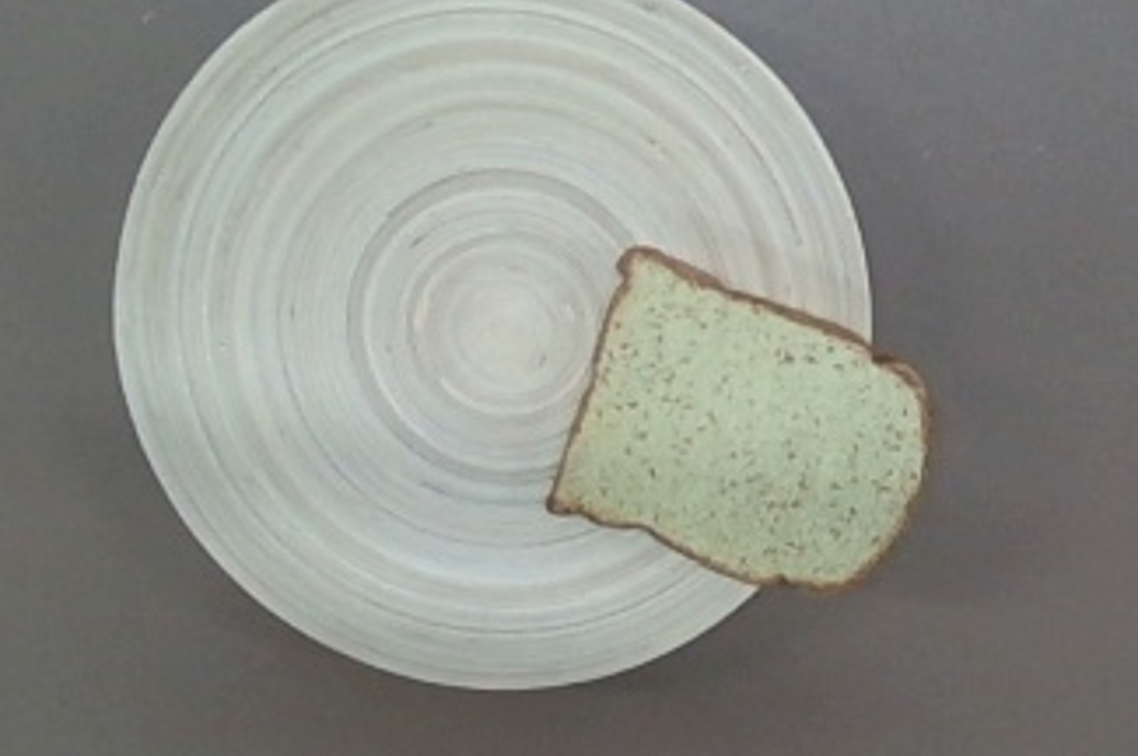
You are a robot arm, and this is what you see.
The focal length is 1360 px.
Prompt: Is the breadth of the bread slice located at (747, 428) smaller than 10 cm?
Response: no

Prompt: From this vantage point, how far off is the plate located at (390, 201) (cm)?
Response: 55.1 cm

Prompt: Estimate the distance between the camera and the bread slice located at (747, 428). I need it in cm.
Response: 54.3 cm

